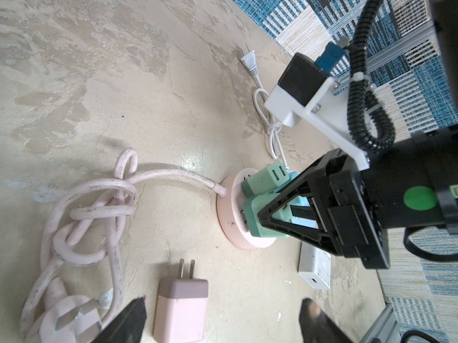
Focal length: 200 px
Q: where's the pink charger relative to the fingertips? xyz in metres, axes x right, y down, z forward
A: (-0.033, 0.048, 0.079)
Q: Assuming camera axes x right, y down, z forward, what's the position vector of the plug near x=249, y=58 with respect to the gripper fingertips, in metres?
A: (0.052, -0.262, 0.301)
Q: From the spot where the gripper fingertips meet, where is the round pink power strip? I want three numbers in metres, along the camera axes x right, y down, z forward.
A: (0.008, -0.016, 0.148)
